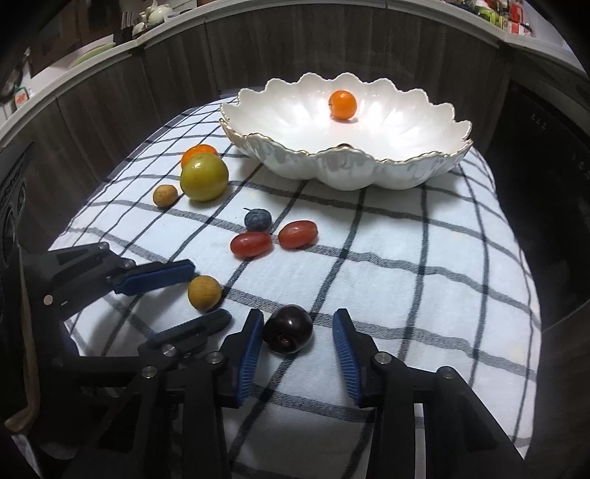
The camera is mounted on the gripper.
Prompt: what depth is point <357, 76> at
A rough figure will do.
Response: 53 centimeters

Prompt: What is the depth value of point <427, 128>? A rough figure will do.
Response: 23 centimeters

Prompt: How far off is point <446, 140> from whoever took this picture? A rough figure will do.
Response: 19 centimeters

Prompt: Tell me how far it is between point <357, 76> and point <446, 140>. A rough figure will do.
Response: 54 centimeters

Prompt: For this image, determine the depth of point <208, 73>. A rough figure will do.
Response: 61 centimeters

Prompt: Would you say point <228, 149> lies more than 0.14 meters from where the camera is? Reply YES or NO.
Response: YES

